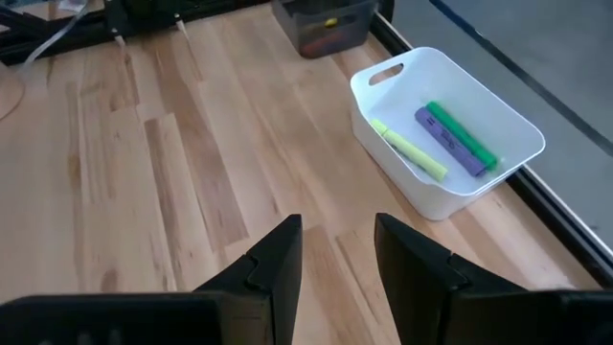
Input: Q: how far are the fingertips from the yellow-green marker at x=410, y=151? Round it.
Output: roughly 12 inches
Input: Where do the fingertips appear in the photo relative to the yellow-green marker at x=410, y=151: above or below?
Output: below
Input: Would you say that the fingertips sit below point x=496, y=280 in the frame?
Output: no
